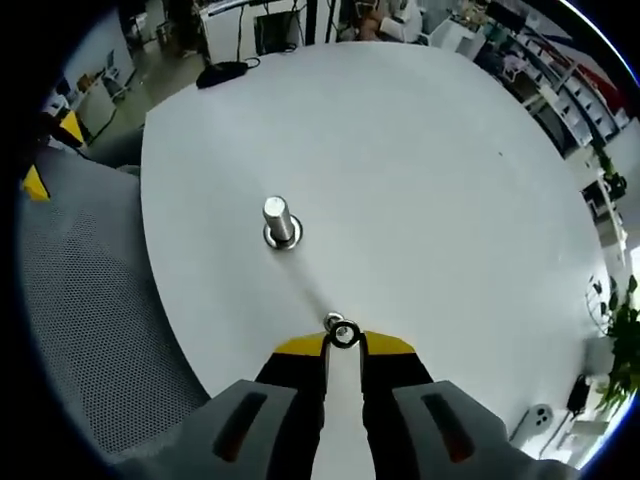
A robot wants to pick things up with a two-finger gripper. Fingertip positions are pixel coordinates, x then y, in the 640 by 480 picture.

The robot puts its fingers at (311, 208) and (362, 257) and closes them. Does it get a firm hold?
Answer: No

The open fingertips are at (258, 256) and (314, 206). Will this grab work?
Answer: Yes

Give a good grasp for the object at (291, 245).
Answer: [[258, 211], [305, 238]]

